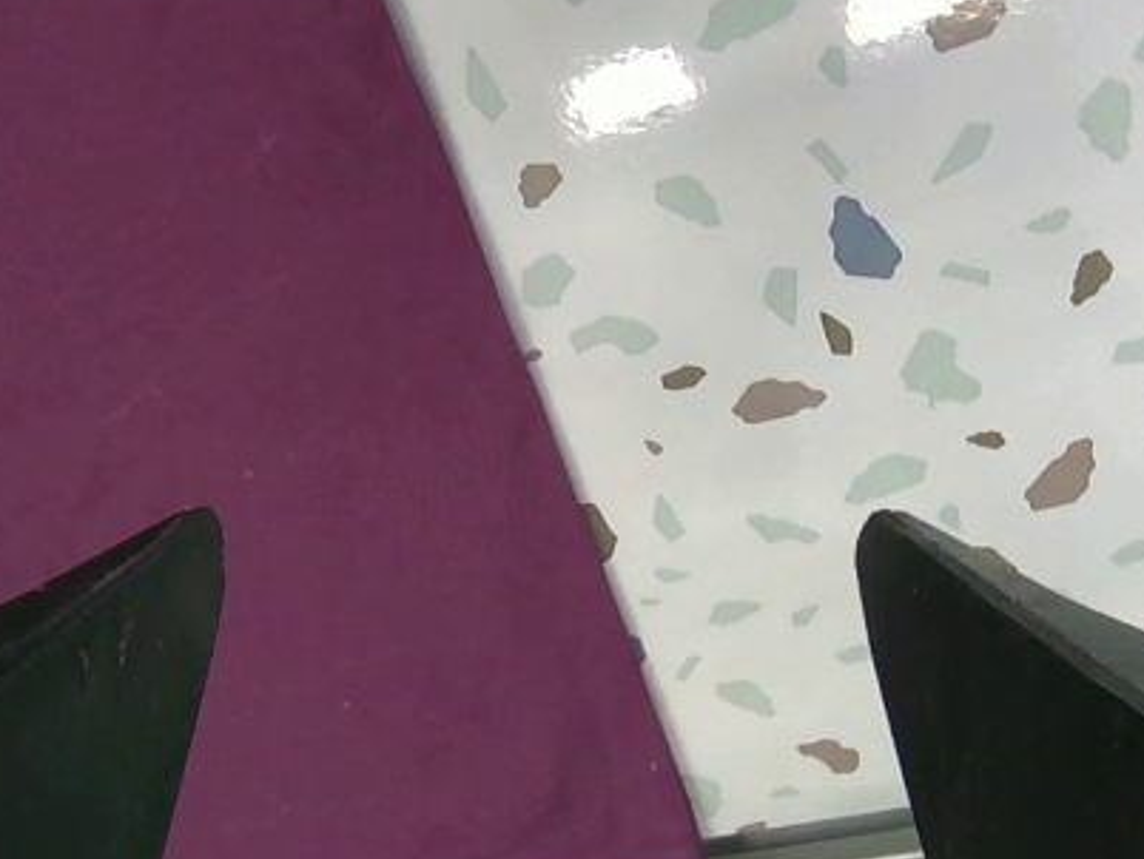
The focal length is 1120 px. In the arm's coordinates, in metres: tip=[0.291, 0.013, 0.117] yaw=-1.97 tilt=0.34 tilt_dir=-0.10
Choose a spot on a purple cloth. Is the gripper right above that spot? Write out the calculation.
Purple cloth: pixel (44, 228)
Spot straight below the gripper: (596, 219)
Offset right in the picture ≈ -0.125 m
Offset up in the picture ≈ -0.006 m
Picture right, in the arm's axes = (cos(yaw), sin(yaw)) = (cos(-1.97), sin(-1.97)) = (-0.389, -0.921)
Picture up, in the arm's axes = (-sin(yaw), cos(yaw)) = (0.921, -0.389)
Move = offset right × picture right + offset up × picture up = -0.125 × (-0.389, -0.921) + (-0.006) × (0.921, -0.389) = (0.043, 0.117) m
Target = tip + move = (0.291, 0.013) + (0.043, 0.117) = (0.334, 0.130) m
Length of the move = √(0.043² + 0.117²) = 0.125 m
Lined up (within 0.02 m)? 0.125 ≥ 0.02, so no
